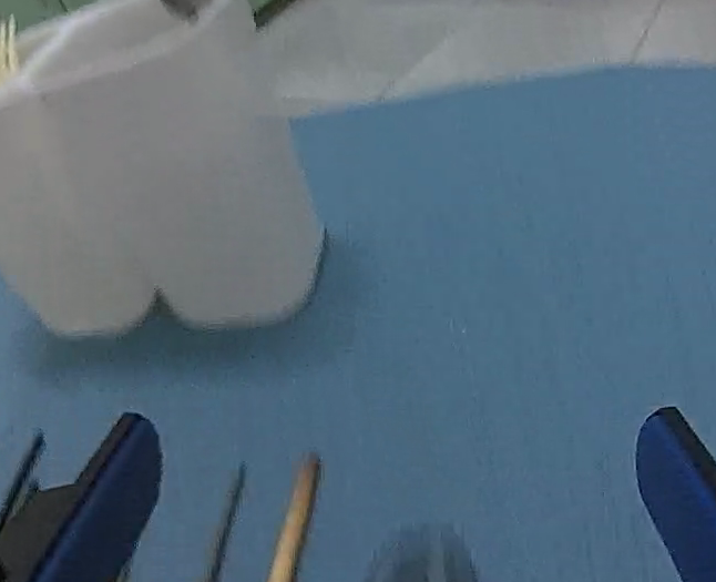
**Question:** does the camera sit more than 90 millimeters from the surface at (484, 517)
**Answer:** yep

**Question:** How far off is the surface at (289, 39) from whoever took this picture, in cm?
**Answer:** 178.2

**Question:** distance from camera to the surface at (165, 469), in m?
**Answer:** 0.226

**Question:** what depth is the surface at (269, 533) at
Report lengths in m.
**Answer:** 0.196

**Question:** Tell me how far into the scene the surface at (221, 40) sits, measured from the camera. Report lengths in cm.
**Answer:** 19.6

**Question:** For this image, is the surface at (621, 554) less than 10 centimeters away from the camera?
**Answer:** nope

